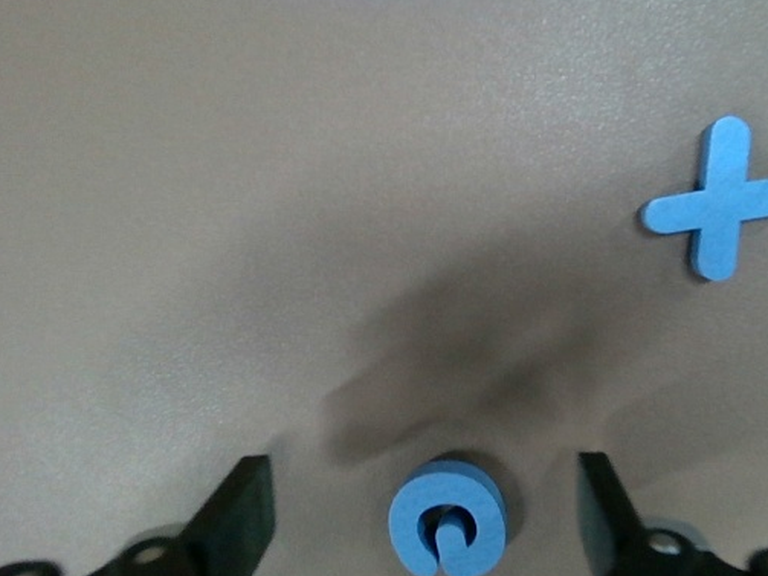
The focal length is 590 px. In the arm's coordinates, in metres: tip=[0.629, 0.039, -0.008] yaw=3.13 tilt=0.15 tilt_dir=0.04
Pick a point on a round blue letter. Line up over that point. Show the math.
Round blue letter: at (448, 518)
Going straight down, the gripper lands at: (425, 469)
Offset right in the image ~ 0.007 m
Offset up in the image ~ -0.010 m
Image right, in the arm's axes = (cos(yaw), sin(yaw)) = (cos(3.13), sin(3.13)) = (-1.000, 0.012)
Image up, in the arm's axes = (-sin(yaw), cos(yaw)) = (-0.012, -1.000)
Move = offset right * image right + offset up * image up = 0.007 * (-1.000, 0.012) + (-0.010) * (-0.012, -1.000) = (-0.007, 0.010) m
Target = tip + move = (0.629, 0.039) + (-0.007, 0.010) = (0.622, 0.049) m
Distance to move = sqrt((-0.007)**2 + 0.010**2) = 0.012 m
Lined up before moving (within 0.02 m)? 0.012 < 0.02, so yes
